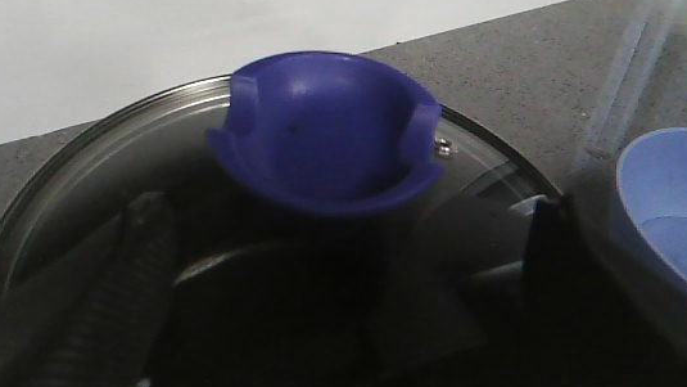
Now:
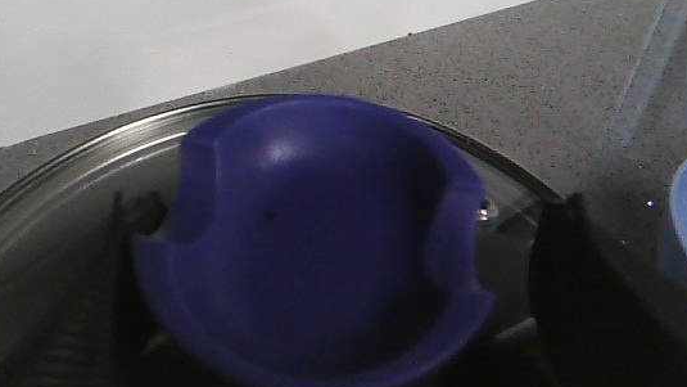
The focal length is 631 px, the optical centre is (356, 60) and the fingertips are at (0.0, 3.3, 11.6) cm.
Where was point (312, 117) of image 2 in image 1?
[321, 66]
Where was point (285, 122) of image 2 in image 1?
[302, 69]
